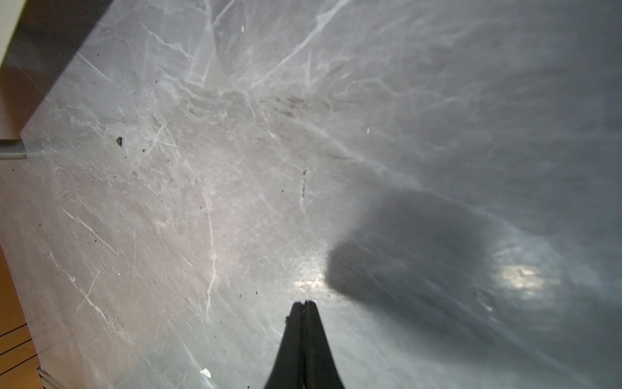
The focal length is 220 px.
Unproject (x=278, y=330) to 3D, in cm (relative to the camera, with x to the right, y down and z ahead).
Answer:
(-1.5, 7.8, 12.8)

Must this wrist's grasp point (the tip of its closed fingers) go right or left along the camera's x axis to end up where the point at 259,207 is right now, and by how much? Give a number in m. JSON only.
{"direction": "left", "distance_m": 0.023}

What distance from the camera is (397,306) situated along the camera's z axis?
9.3 cm

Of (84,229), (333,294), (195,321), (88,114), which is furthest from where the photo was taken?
(84,229)

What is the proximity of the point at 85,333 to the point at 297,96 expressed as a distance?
0.423 m

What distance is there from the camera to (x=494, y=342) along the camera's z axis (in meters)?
0.078

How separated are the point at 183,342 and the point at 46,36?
0.293 metres

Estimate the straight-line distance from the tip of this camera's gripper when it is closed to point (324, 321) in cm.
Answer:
2.5

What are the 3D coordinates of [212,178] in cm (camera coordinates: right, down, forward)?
(-5.6, -0.5, 13.2)

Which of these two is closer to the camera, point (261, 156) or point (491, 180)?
point (491, 180)

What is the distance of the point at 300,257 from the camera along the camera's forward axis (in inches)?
4.41

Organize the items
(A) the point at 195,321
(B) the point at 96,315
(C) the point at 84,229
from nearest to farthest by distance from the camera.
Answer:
(A) the point at 195,321, (C) the point at 84,229, (B) the point at 96,315

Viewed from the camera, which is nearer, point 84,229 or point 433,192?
point 433,192

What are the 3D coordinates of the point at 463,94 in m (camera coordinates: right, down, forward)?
(0.052, -0.029, 0.071)

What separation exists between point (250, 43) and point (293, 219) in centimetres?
8.3

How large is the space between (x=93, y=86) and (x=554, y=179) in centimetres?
28.4

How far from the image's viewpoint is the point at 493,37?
0.066 meters

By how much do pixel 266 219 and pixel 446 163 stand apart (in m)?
0.085

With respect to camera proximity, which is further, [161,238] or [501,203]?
[161,238]

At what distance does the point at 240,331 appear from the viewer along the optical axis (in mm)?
144

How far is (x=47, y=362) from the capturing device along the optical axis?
0.449 m

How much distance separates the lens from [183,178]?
0.145 metres

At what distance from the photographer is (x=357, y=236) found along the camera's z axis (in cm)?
9.6

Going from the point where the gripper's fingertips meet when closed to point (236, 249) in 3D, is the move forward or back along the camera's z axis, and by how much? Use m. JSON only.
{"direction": "forward", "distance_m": 0.038}

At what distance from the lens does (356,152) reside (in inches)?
3.55

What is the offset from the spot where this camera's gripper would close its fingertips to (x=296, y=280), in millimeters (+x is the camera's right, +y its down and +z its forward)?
(-3, -5, 21)

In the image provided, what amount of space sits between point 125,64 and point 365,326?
217mm
